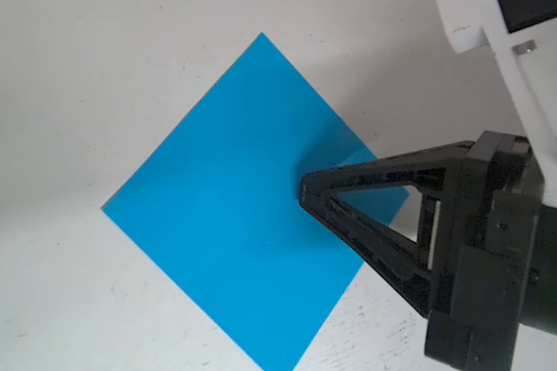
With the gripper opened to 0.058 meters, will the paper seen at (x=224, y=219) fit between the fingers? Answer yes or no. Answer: No.
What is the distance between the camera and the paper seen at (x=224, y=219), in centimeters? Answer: 24.4 centimeters.
